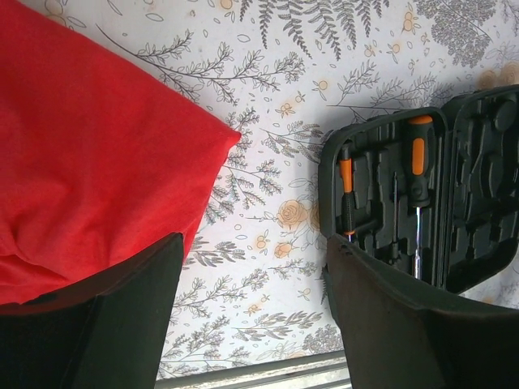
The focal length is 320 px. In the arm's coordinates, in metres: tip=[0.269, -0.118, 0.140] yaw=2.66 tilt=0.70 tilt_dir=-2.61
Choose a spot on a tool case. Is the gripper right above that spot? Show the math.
Tool case: at (469, 228)
Where the gripper would land: (203, 188)
Error right in the image ≈ 0.343 m
Error up in the image ≈ -0.094 m
Image right, in the arm's axes = (cos(yaw), sin(yaw)) = (cos(2.66), sin(2.66)) = (-0.886, 0.463)
Image up, in the arm's axes = (-sin(yaw), cos(yaw)) = (-0.463, -0.886)
Move = error right * image right + error up * image up = 0.343 * (-0.886, 0.463) + (-0.094) * (-0.463, -0.886) = (-0.260, 0.242) m
Goal = tip + move = (0.269, -0.118) + (-0.260, 0.242) = (0.009, 0.124) m
Length of the move = sqrt((-0.260)^2 + 0.242^2) = 0.355 m
Lined up (within 0.02 m)? 0.355 >= 0.02, so no
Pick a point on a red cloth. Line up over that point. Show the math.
Red cloth: at (112, 161)
Where the gripper would land: (203, 188)
Error right in the image ≈ -0.059 m
Error up in the image ≈ 0.024 m
Image right, in the arm's axes = (cos(yaw), sin(yaw)) = (cos(2.66), sin(2.66)) = (-0.886, 0.463)
Image up, in the arm's axes = (-sin(yaw), cos(yaw)) = (-0.463, -0.886)
Move = error right * image right + error up * image up = -0.059 * (-0.886, 0.463) + 0.024 * (-0.463, -0.886) = (0.041, -0.049) m
Goal = tip + move = (0.269, -0.118) + (0.041, -0.049) = (0.310, -0.167) m
Length of the move = sqrt(0.041^2 + (-0.049)^2) = 0.064 m
Lined up already (within 0.02 m)? 0.064 >= 0.02, so no
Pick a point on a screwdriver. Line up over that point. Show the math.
Screwdriver: at (420, 133)
Where the gripper would land: (203, 188)
Error right in the image ≈ 0.212 m
Error up in the image ≈ 0.033 m
Image right, in the arm's axes = (cos(yaw), sin(yaw)) = (cos(2.66), sin(2.66)) = (-0.886, 0.463)
Image up, in the arm's axes = (-sin(yaw), cos(yaw)) = (-0.463, -0.886)
Move = error right * image right + error up * image up = 0.212 * (-0.886, 0.463) + 0.033 * (-0.463, -0.886) = (-0.203, 0.069) m
Goal = tip + move = (0.269, -0.118) + (-0.203, 0.069) = (0.066, -0.049) m
Length of the move = sqrt((-0.203)^2 + 0.069^2) = 0.214 m
Lined up already (within 0.02 m)? 0.214 >= 0.02, so no
